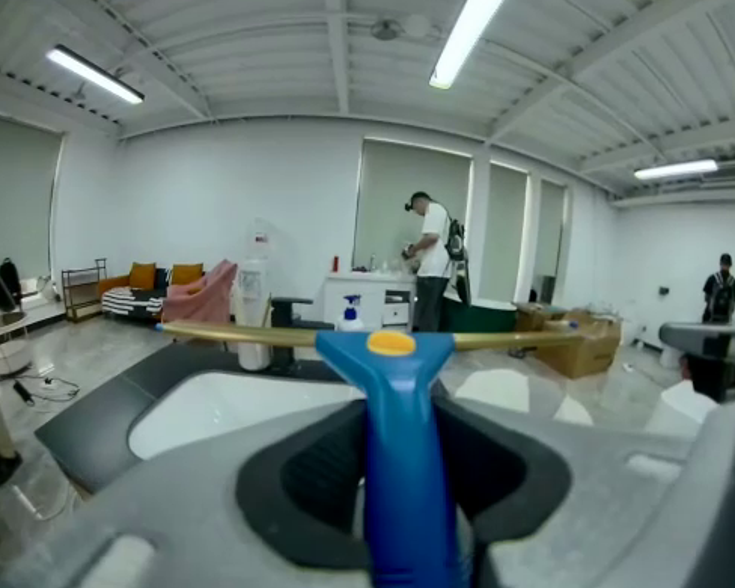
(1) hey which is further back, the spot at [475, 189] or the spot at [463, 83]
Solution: spot at [475, 189]
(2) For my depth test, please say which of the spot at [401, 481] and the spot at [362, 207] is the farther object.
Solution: spot at [362, 207]
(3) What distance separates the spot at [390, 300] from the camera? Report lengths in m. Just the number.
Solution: 2.39
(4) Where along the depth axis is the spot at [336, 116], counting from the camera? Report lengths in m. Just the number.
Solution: 2.45
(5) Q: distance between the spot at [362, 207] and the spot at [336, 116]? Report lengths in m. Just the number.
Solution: 1.24
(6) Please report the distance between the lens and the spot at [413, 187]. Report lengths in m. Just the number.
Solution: 2.74
